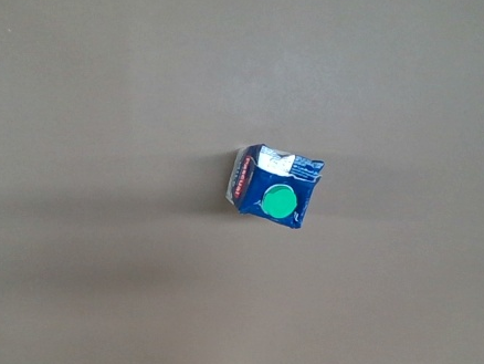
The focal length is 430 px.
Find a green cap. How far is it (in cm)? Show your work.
Position in the image: (279, 203)
Edges: (262, 201), (296, 201)
Span in the image = 296 − 262 = 34 px
Real span ≈ 3.4 cm
Depth = focal length × real span / span in the image = 430 × 3.4 / 34 = 43.0 cm
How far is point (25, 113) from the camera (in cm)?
57.3
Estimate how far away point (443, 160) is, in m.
0.606
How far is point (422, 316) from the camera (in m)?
0.668
